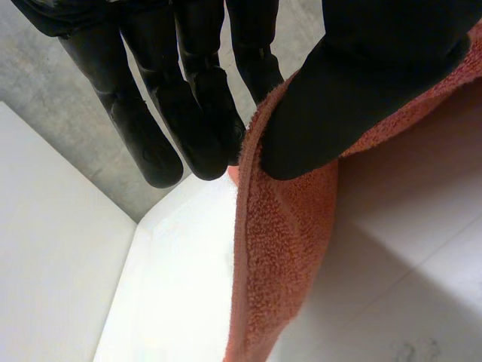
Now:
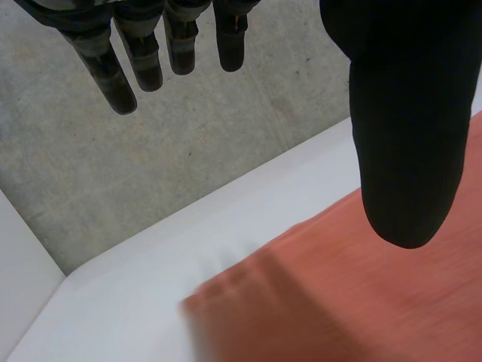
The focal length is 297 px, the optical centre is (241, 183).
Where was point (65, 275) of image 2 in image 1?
[137, 222]
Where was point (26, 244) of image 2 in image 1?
[96, 199]
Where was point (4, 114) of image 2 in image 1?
[39, 78]
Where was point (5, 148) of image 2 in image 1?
[51, 112]
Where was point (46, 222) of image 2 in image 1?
[106, 177]
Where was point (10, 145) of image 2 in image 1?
[54, 108]
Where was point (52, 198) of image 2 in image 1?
[106, 153]
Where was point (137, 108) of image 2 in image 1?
hidden
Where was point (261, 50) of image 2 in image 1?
out of view
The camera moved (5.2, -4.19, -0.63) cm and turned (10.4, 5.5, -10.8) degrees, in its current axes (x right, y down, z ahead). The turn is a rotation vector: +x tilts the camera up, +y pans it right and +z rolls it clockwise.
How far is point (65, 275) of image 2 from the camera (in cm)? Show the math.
In image 1: (137, 222)
Lens distortion: small
Without the rotation = (137, 222) rotated by (-10.4, -5.5, 10.8) degrees = (88, 256)
Disparity in x = 88 - 65 = 23 px
Pixels from centre = 88 - 241 = -153 px
Depth = (focal length × move right - pixels from centre × move ahead) / disparity = (297 × 5.2 - (-153) × (-0.63)) / 23 = (1544.4 - 96.39) / 23 = 1448.01 / 23 = 63.0 cm
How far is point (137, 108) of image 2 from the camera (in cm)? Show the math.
In image 1: hidden, so can't triangulate
Depth ≈ 61.7 cm
